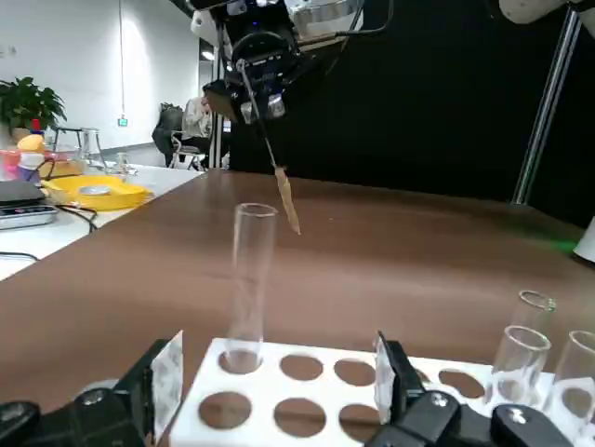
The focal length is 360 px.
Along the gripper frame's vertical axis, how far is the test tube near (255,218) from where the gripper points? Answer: Up: 53 mm
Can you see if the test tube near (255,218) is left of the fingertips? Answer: Yep
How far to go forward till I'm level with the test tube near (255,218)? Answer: 23 mm
